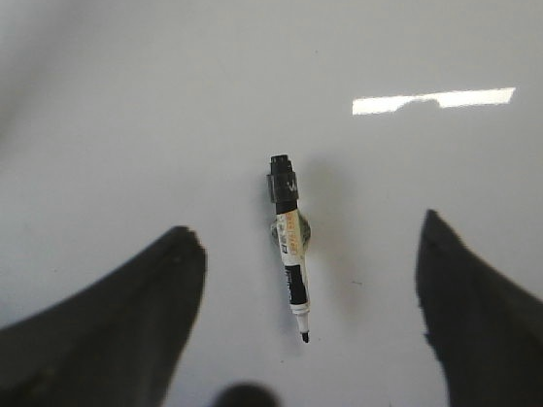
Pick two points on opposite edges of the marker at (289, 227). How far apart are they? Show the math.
Real size ≈ 14.6 cm
Opposite edges: (278, 155), (307, 342)
Size in the image = √((307 − 278)² + (342 − 155)²) = 189 px
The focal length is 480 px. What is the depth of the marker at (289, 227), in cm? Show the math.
Distance = focal length × real size / size in the image = 480 × 14.6 / 189 = 37.1 cm
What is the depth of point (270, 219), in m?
0.376
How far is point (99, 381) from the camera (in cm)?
7.4
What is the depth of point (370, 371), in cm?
37.5
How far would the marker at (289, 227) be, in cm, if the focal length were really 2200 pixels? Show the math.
Distance = focal length × real size / size in the image = 2200 × 14.6 / 189 = 169.9 cm
